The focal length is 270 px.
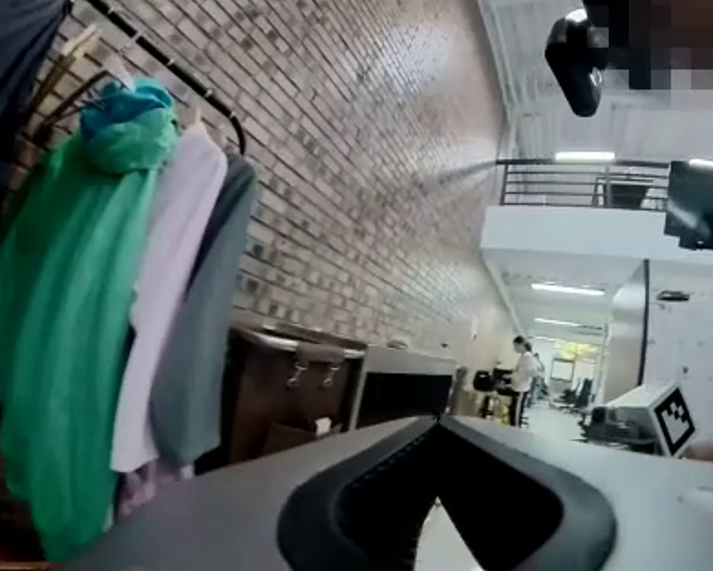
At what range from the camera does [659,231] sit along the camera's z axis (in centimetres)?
179.4

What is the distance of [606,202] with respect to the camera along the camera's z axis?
241.8 centimetres

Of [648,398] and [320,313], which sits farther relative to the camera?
[320,313]

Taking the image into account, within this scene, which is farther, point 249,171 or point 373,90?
point 373,90

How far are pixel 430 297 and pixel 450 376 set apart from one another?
988 mm

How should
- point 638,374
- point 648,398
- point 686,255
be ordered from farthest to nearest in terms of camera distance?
point 686,255 > point 638,374 > point 648,398

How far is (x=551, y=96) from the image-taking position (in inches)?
132.19

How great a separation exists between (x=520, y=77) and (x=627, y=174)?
2.466 meters

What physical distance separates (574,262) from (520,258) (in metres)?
0.704

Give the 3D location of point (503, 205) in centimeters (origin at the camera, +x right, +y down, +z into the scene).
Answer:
(184.8, -104.2, 310.3)

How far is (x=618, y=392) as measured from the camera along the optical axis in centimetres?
113.0

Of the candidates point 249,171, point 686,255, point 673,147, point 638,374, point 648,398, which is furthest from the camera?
point 673,147

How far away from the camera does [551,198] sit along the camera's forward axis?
308.4cm

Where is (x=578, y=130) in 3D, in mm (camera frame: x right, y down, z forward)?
(3989, -2983, 3637)

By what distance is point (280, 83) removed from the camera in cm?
94.3

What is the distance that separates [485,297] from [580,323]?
271.9 centimetres

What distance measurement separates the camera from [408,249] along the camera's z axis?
6.012 feet

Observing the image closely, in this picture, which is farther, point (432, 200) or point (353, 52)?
point (432, 200)

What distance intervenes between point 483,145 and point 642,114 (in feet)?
11.236

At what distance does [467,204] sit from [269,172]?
228.0 cm

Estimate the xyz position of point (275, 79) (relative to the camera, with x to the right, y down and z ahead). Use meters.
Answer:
(-0.345, -0.766, 0.922)

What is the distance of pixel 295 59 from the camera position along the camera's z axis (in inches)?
37.78

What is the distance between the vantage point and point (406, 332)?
6.368 ft
